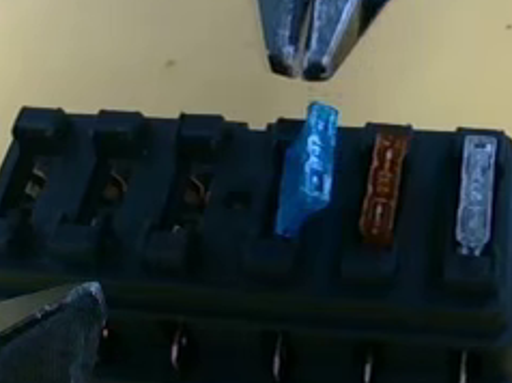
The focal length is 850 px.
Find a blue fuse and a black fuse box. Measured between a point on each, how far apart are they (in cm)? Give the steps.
Blue fuse: pixel (304, 188), depth ≈ 12.5 cm
Black fuse box: pixel (323, 323), depth ≈ 12.6 cm
Gap across the image ≈ 2.0 cm
Depth gap = 12.6 - 12.5 = 0.1 cm
Total distance = √(gap across the image² + depth gap²) = √(2.0² + 0.1²) = 2.0 cm
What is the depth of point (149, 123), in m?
0.144
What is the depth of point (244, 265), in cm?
12.6
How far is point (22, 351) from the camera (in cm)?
7.8
